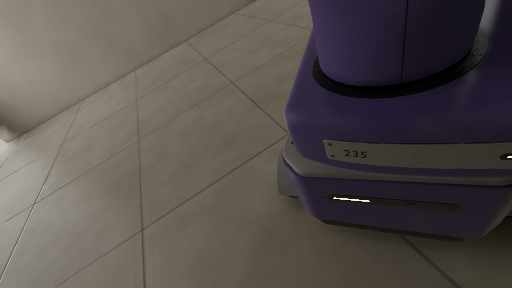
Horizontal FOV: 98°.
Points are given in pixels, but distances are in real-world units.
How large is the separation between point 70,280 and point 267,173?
717 mm

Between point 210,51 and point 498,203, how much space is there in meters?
1.85

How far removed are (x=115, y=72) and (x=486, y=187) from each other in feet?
8.83

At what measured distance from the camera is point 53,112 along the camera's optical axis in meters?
2.18

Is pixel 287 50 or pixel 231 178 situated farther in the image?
pixel 287 50

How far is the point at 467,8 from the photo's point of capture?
165 millimetres

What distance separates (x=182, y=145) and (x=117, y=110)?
0.98 m

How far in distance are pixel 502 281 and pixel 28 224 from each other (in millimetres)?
1612

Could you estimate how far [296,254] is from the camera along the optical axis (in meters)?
0.52

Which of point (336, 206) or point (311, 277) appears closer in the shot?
point (336, 206)

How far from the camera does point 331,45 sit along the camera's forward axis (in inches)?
8.39

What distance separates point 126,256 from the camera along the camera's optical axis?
2.287 ft

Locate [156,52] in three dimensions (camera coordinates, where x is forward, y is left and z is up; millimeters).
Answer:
(2286, 1020, 938)

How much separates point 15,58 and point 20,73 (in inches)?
4.92

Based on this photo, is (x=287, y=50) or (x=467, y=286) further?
(x=287, y=50)

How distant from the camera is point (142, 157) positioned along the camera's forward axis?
1.07 meters

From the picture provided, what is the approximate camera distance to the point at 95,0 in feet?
6.23

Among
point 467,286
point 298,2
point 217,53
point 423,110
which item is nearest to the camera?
point 423,110

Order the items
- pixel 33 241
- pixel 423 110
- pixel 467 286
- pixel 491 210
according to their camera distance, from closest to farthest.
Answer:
pixel 423 110 < pixel 491 210 < pixel 467 286 < pixel 33 241

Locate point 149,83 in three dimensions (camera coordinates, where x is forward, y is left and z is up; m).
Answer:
(1.811, 0.865, 0.491)

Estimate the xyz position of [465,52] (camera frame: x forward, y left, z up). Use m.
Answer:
(0.193, -0.181, 0.079)

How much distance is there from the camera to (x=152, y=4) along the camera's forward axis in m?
2.07

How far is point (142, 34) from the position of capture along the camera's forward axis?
2160 mm
